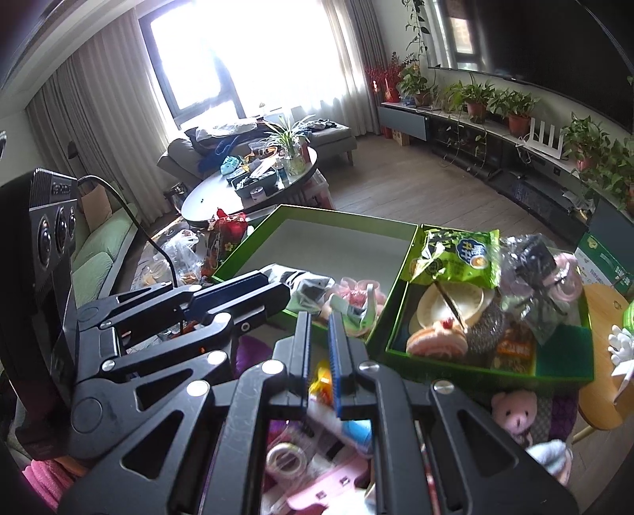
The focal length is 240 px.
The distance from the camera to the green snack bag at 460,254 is 25 centimetres.
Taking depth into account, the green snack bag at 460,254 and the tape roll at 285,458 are 30 centimetres apart.
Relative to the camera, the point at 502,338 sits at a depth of 19 centimetres.
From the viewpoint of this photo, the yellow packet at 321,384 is 22 centimetres away.
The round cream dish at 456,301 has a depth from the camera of 24 centimetres.
